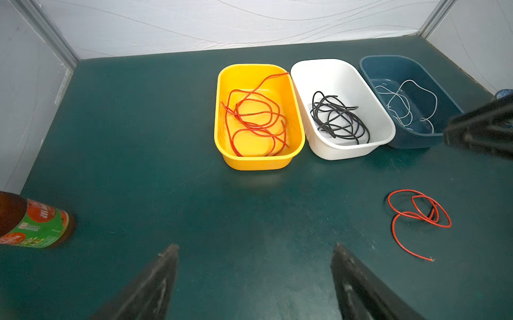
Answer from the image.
Relative to where the hand is now, is the yellow tub near (243,77) left or right? Left
Along the tool's pointing axis, how far past the tip is the yellow tub near (243,77)? 0.408 metres
In the gripper's camera frame: up or down to point at the yellow tub near (243,77)? Up
